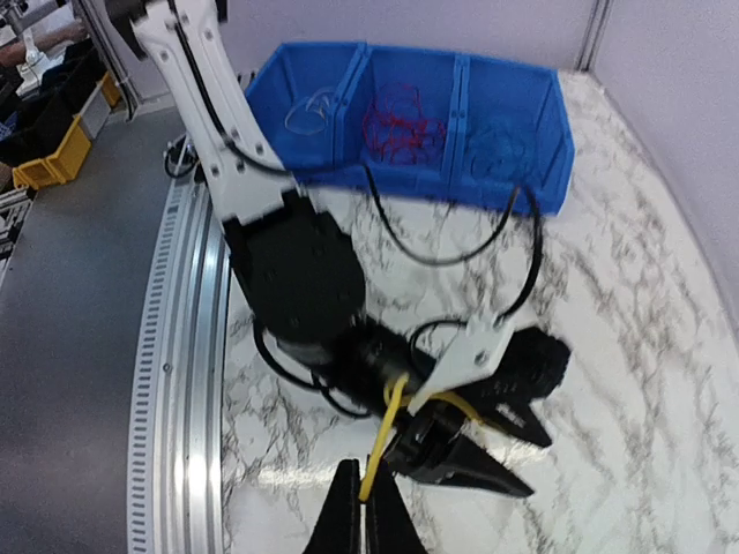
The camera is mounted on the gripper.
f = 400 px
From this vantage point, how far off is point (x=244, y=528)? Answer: The camera is 0.342 m from point (x=244, y=528).
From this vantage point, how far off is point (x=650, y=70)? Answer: The camera is 0.524 m from point (x=650, y=70).
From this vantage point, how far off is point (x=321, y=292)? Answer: The camera is 0.182 m from point (x=321, y=292).
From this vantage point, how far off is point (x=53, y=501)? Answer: The camera is 0.351 m from point (x=53, y=501).
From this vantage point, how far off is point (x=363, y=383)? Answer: The camera is 0.238 m from point (x=363, y=383).
